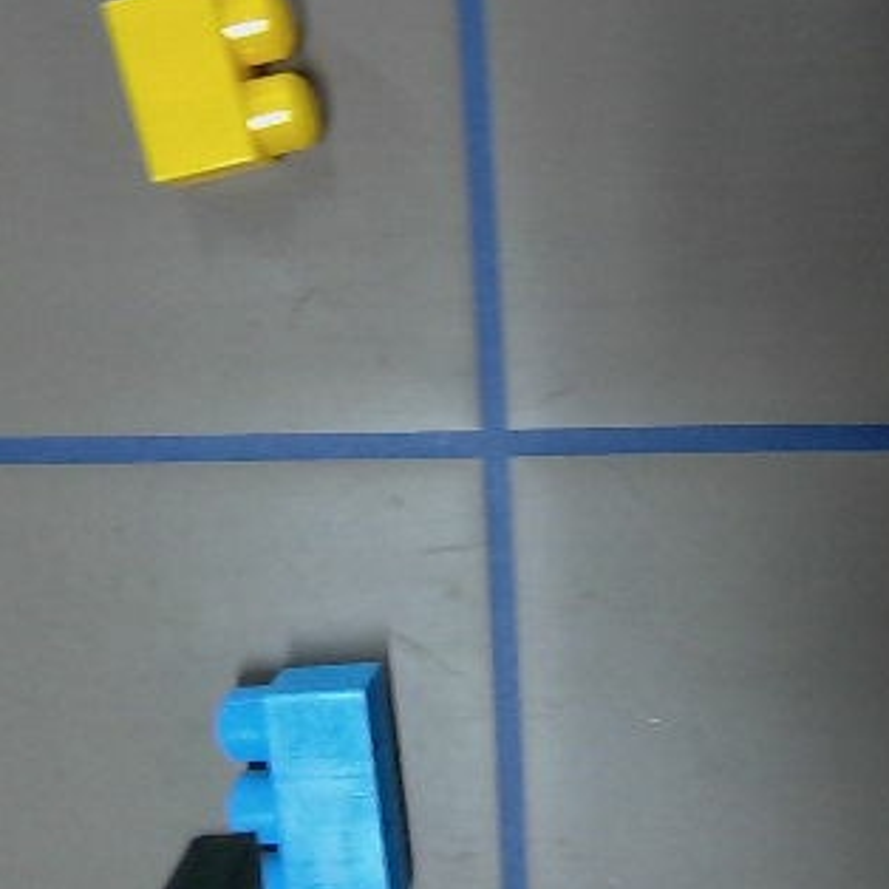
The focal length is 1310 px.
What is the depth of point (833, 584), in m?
0.475
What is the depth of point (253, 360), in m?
0.475
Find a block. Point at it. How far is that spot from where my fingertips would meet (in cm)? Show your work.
Where the fingertips would meet: at (672, 852), depth ~ 16.0 cm
Block: at (321, 799), depth ~ 46.7 cm
Forward = object depth - fingertip depth = 46.7 - 16.0 = 30.7 cm
Right of the fingertips ~ -10.1 cm
Down from the fingertips ~ 9.1 cm
Total distance = sqrt(forward**2 + right**2 + down**2) = sqrt(30.7**2 + (-10.1)**2 + 9.1**2) = 33.6 cm
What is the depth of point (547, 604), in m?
0.481
